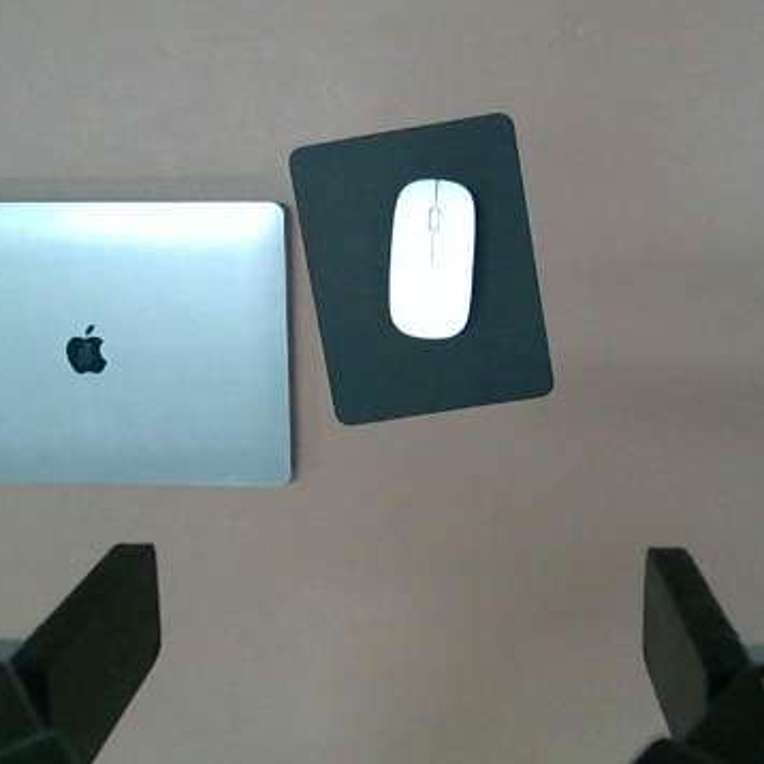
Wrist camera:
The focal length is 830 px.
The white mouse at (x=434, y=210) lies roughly 0.43 m from the fingertips.
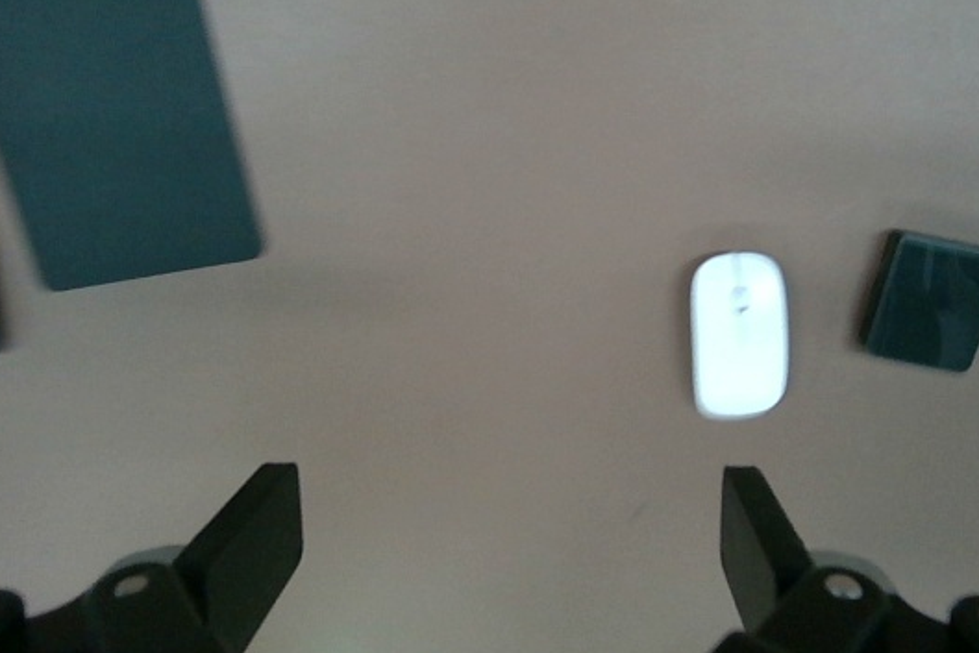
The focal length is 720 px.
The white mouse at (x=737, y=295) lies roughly 0.31 m from the fingertips.
